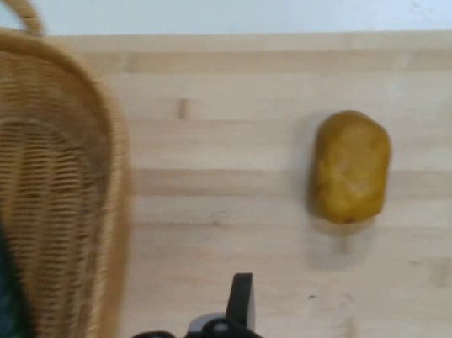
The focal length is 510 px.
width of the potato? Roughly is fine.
I'd put it at 5 cm.

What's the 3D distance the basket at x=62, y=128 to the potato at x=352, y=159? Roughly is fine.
~26 cm

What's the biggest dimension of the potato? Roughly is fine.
Probably 9 cm.

